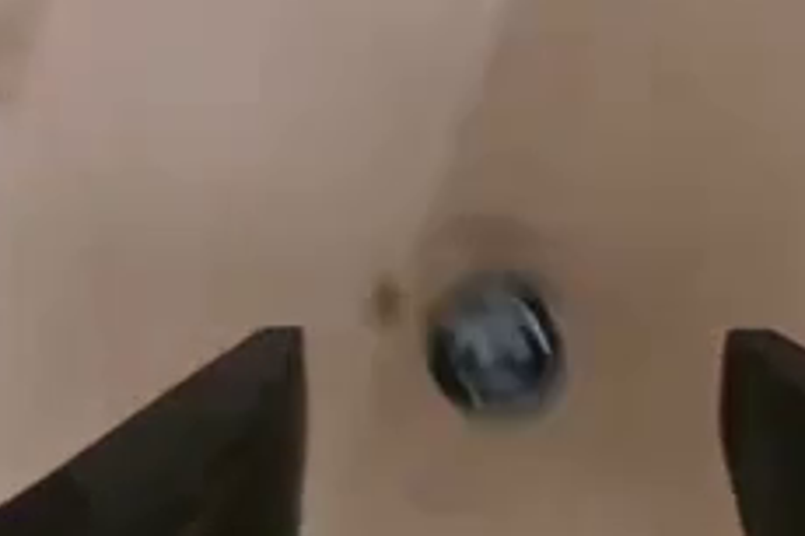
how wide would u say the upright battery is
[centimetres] Around 1.4 cm
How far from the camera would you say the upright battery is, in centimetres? Around 11.8 cm
